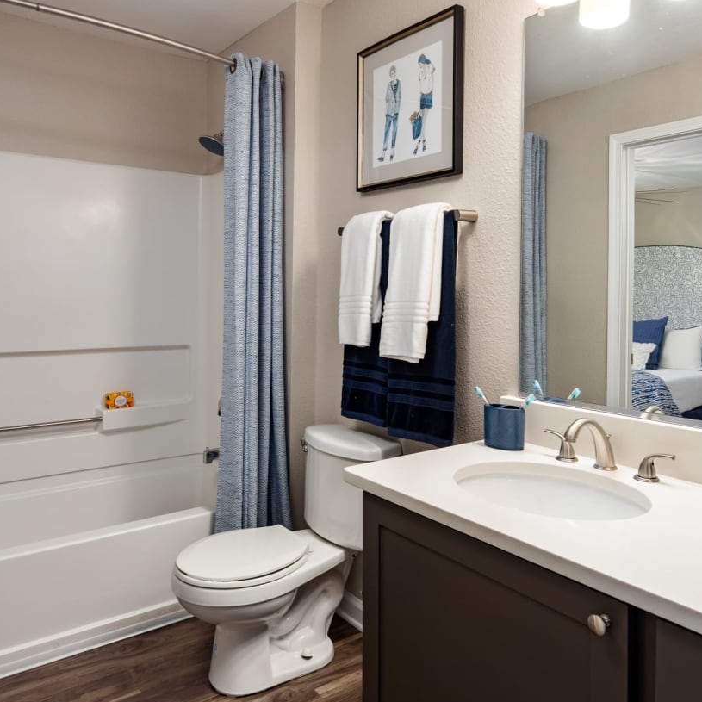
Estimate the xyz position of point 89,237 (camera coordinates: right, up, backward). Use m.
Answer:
(-1.16, 0.51, -2.80)

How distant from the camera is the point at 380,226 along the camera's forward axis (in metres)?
1.95

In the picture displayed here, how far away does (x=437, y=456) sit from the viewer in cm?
153

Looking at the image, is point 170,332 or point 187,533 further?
point 170,332

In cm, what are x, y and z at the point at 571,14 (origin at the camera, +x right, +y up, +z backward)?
(57, 86, -156)

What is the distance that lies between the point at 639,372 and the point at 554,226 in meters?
0.44

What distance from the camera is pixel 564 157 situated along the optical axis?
1.58 meters

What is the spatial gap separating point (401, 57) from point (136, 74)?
1503mm

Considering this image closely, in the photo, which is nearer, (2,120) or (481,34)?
(481,34)

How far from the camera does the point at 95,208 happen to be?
2804mm

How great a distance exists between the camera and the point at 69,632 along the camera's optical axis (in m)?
2.15

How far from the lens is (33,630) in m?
2.09

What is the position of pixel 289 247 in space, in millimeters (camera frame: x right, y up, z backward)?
(-241, 410, -2466)

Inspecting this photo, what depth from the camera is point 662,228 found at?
136cm

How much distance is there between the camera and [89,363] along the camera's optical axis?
9.30 feet

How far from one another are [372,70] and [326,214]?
0.56 meters

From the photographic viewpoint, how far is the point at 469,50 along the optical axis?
184 centimetres

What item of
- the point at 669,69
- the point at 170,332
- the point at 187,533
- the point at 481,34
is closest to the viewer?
the point at 669,69

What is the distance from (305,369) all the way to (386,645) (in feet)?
4.37

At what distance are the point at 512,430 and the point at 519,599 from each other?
0.61 meters

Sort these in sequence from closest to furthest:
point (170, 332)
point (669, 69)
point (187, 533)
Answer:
point (669, 69), point (187, 533), point (170, 332)

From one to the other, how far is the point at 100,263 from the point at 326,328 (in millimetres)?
1121

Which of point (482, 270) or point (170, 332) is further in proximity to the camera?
point (170, 332)
